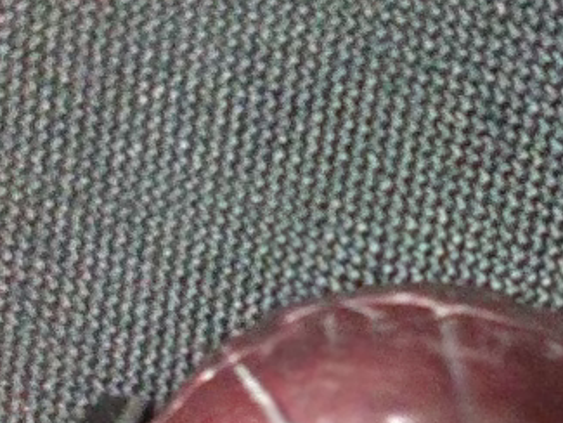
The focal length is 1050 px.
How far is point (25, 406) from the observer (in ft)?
0.434

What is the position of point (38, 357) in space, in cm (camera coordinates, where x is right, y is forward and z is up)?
(-2.9, 13.1, -1.8)

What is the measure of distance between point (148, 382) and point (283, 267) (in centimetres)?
2.2

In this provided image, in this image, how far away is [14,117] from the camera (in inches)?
5.01

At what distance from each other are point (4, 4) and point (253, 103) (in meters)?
0.031

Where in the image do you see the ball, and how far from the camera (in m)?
(390, 422), 0.080 m

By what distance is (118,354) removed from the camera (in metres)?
0.130

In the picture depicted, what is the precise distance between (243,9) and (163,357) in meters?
0.043

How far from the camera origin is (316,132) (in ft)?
0.398

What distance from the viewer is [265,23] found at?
0.394ft

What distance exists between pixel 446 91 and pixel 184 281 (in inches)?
1.51

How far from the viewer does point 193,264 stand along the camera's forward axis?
126 millimetres

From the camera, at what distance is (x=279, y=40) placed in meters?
0.120

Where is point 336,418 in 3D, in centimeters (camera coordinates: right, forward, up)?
(0.4, 8.1, -1.6)

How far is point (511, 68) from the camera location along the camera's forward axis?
116mm
